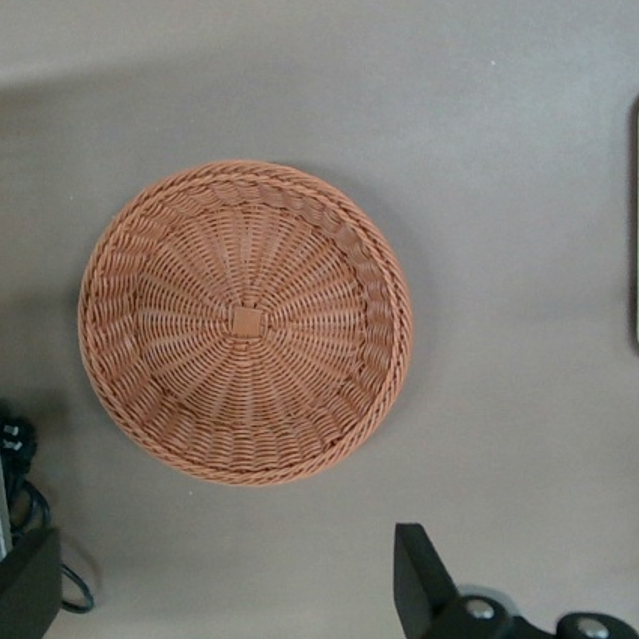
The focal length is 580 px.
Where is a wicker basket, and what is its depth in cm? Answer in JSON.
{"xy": [244, 301], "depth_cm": 54.2}
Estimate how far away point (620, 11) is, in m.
0.498
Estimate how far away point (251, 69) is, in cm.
51.4
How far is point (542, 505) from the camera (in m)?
0.597
